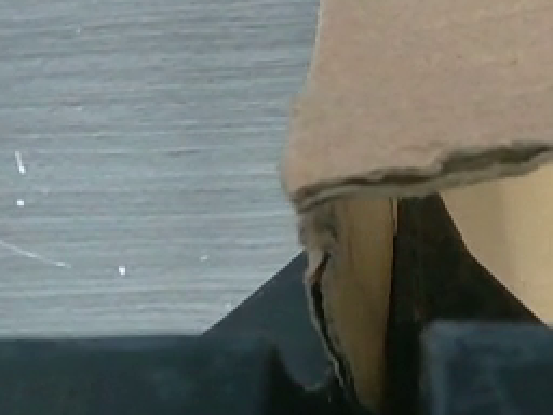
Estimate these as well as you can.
In this image, the spot at (273, 178) is behind the spot at (465, 290) by roughly 0.267 m.
The spot at (31, 52) sits 0.389 m from the camera.
The camera is separated from the spot at (156, 310) by 0.376 m.
From the lens, the spot at (130, 258) is about 0.379 m away.
In the real scene, the spot at (55, 70) and the spot at (130, 258) are separated by 0.090 m, point to point.
